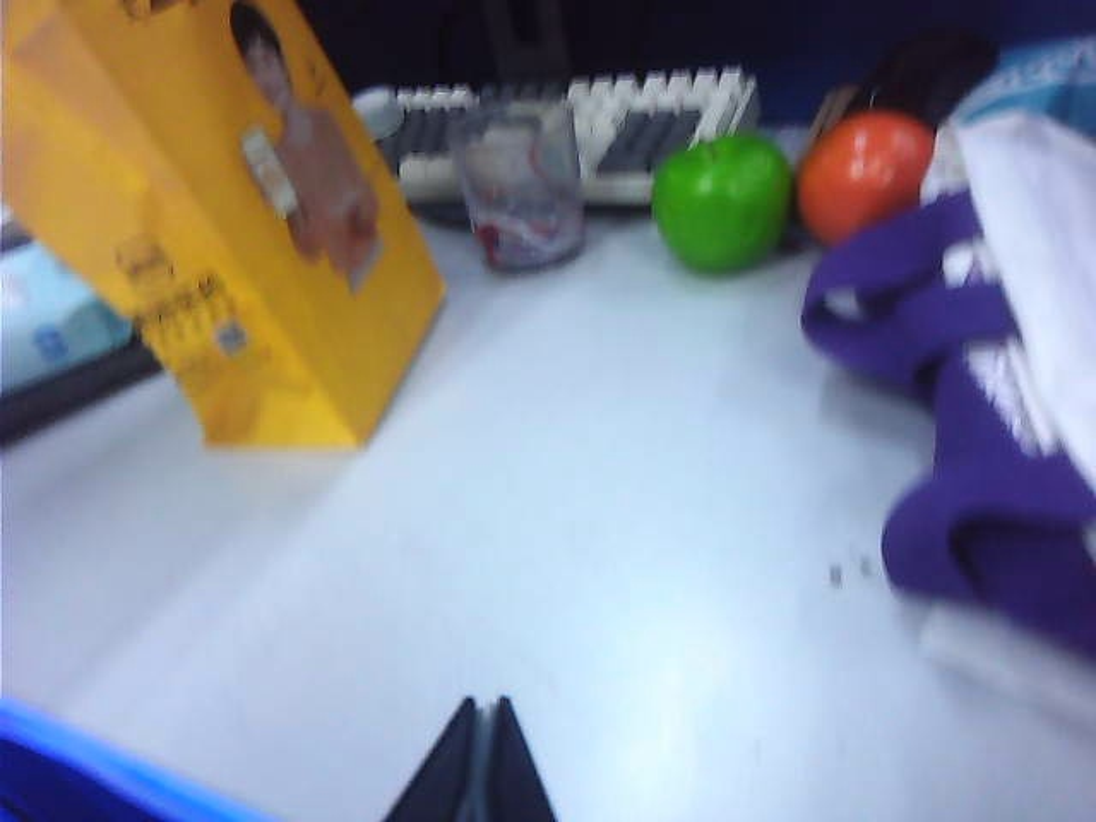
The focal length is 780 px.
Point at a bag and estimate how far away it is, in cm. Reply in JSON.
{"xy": [206, 225], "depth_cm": 31.1}
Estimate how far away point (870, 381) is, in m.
0.36
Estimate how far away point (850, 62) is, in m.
0.58
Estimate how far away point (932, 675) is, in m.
0.25
